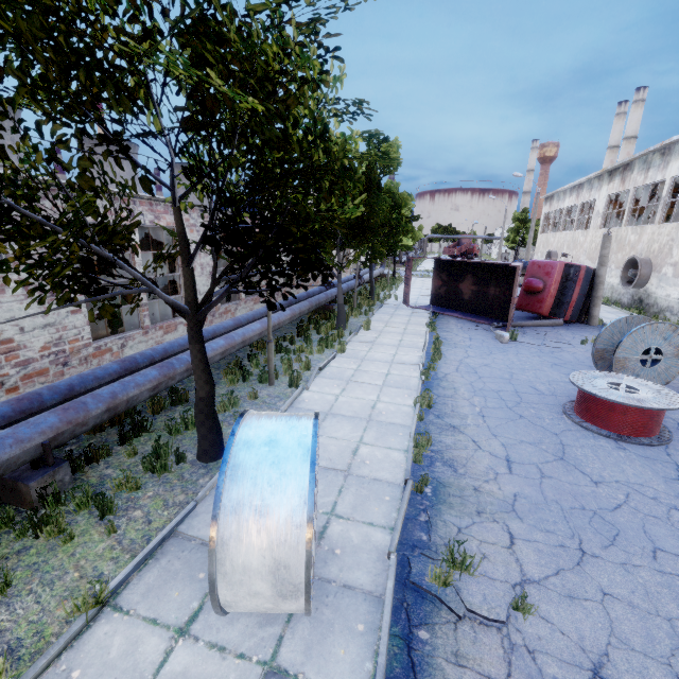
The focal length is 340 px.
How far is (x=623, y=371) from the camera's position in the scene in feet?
31.9

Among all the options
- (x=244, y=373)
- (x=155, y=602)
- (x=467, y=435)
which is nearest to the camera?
(x=155, y=602)

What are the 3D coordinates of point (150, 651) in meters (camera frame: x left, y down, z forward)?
(1.90, 3.13, 3.40)

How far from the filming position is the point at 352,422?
777 centimetres

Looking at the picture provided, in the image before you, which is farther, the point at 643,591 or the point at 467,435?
the point at 467,435

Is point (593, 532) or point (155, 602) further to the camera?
point (593, 532)

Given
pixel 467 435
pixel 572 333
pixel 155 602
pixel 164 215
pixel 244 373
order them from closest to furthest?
pixel 155 602 → pixel 467 435 → pixel 244 373 → pixel 164 215 → pixel 572 333

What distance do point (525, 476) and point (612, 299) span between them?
25.6 meters

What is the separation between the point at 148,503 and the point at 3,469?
1.88m

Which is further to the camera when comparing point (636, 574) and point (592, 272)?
point (592, 272)

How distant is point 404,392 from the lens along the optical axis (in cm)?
942

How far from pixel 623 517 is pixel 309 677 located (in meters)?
5.13

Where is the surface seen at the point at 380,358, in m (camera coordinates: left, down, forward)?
(-1.45, 0.66, 12.09)

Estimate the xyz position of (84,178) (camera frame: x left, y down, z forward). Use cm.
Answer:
(281, -177, 374)

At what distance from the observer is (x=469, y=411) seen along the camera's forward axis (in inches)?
332

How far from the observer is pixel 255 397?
870cm

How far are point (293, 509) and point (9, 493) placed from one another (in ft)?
16.5

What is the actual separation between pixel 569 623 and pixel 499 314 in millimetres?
16088

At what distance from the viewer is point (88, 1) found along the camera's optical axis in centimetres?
314

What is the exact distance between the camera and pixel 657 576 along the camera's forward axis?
4.32 m

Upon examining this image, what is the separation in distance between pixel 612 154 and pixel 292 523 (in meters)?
100

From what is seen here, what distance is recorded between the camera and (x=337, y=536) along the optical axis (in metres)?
4.79

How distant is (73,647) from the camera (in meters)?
3.42
